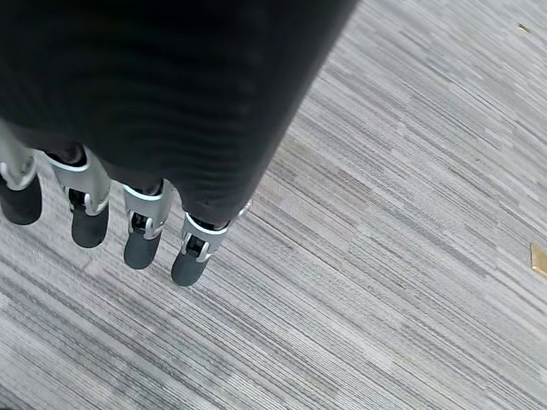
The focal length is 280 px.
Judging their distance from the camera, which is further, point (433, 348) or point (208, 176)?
point (433, 348)

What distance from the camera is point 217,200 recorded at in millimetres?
79

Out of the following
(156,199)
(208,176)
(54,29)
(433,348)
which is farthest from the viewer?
(433,348)

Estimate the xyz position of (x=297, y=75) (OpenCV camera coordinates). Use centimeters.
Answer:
(0.4, -2.4, 5.4)

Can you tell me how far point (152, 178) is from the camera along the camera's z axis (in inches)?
2.83

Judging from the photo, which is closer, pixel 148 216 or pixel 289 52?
pixel 289 52

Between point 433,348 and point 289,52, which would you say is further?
point 433,348

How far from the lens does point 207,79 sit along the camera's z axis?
0.045m

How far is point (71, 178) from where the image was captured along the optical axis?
95mm

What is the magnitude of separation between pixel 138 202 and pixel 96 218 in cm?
3.8

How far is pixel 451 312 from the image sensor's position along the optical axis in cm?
65.7

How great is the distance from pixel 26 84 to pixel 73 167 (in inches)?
1.87

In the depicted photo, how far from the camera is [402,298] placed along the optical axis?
2.083ft

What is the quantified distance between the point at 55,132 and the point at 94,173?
4.1 centimetres

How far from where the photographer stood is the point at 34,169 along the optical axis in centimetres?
10.0

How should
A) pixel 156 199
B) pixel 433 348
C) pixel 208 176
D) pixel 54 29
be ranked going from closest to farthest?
pixel 54 29
pixel 208 176
pixel 156 199
pixel 433 348

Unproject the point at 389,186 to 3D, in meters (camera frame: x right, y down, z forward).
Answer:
(0.315, -0.048, 0.785)

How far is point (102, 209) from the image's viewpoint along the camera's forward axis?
12.7cm

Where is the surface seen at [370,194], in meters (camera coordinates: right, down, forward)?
(0.254, -0.026, 0.750)

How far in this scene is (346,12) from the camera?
53 millimetres

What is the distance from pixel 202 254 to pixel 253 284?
0.415m

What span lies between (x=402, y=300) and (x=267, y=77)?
69.3 cm
